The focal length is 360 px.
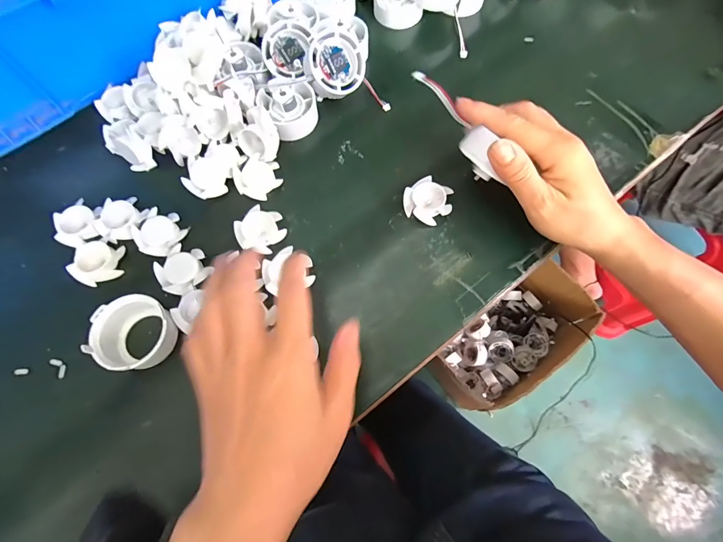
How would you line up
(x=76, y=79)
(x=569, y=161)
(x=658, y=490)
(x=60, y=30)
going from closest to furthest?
(x=569, y=161) < (x=60, y=30) < (x=76, y=79) < (x=658, y=490)

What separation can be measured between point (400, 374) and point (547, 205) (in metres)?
0.161

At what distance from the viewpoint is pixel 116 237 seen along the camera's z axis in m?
0.304

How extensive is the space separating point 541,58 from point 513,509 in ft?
1.560

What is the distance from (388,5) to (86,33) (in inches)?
11.36

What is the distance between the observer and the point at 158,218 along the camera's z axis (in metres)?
0.310

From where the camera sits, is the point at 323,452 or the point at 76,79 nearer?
the point at 323,452

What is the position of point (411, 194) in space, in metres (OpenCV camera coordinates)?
(0.043, -0.066, 0.306)

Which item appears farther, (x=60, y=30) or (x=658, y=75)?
(x=658, y=75)

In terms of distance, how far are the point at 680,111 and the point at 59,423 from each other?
61.4cm

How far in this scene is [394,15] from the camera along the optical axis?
0.388 metres

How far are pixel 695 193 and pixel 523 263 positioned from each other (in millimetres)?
513

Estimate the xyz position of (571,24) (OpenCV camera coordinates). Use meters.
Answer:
(0.233, -0.274, 0.397)

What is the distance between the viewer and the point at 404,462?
54.8cm

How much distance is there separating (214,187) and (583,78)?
37.8cm

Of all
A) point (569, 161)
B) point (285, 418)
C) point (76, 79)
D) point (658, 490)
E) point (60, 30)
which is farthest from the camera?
point (658, 490)

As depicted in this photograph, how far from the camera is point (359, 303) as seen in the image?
29.0 centimetres

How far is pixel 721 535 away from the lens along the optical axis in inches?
33.35

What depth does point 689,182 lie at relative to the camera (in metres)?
0.582

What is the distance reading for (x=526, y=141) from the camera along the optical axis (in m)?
0.250

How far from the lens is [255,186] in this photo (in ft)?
1.052

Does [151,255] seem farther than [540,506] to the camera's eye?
No

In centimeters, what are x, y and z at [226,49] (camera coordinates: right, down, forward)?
(-13.0, -21.4, 34.5)
